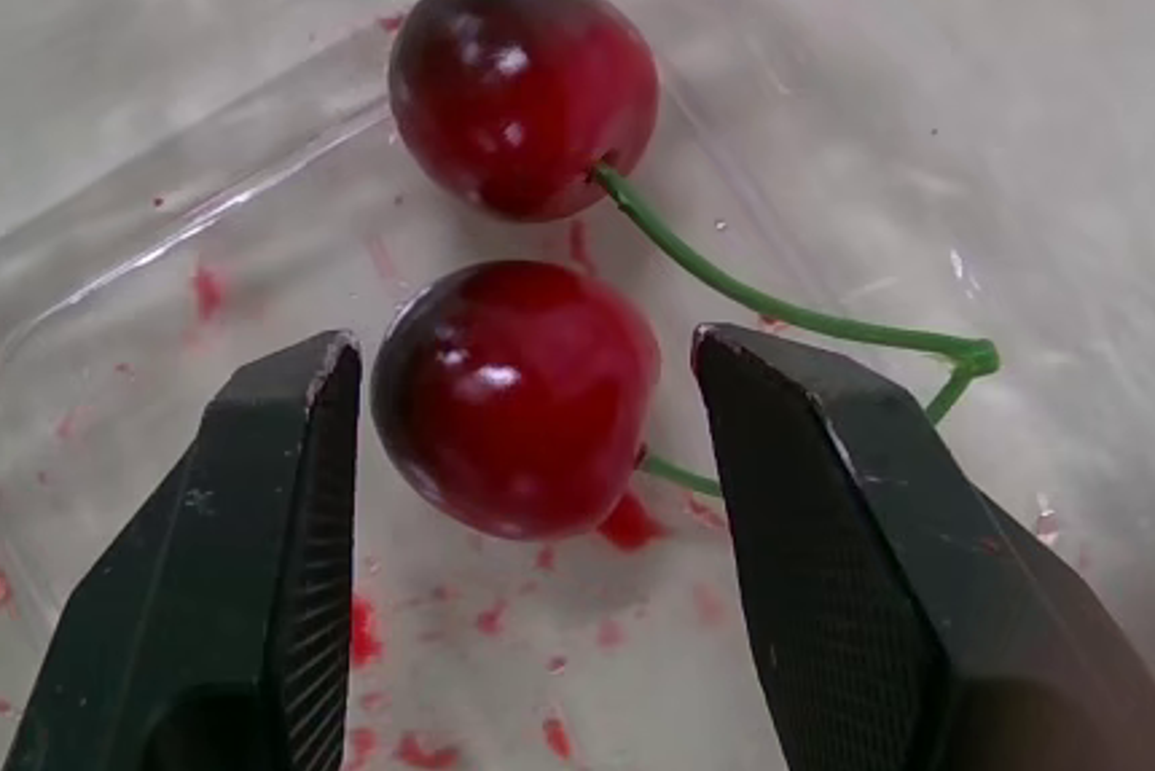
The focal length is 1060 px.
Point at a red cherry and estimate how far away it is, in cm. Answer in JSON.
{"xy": [522, 81], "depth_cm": 10.8}
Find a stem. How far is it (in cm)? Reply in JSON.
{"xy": [976, 358], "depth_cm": 12.8}
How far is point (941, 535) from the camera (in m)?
0.07
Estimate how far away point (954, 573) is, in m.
0.06
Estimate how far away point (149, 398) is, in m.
0.13
